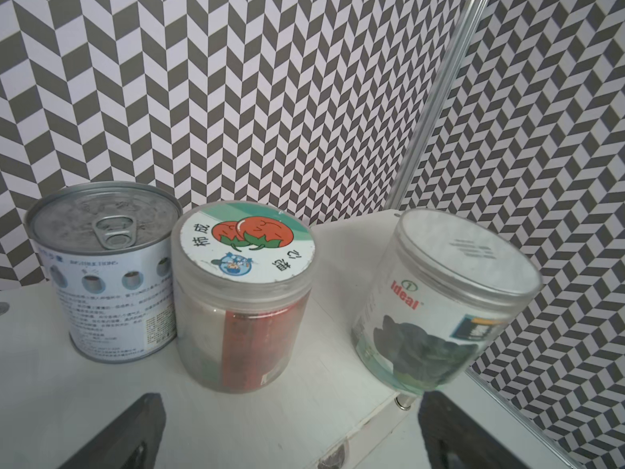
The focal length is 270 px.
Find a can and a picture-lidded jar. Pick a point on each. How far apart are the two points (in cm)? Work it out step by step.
Can: pixel (100, 228), depth ≈ 14.6 cm
Picture-lidded jar: pixel (243, 258), depth ≈ 14.1 cm
Offset across the image ≈ 8.1 cm
Depth offset = 14.6 - 14.1 = 0.5 cm
Total distance = √(offset across the image² + depth offset²) = √(8.1² + 0.5²) = 8.1 cm
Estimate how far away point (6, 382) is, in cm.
15.7
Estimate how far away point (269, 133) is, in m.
0.466
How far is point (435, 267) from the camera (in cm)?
15.1
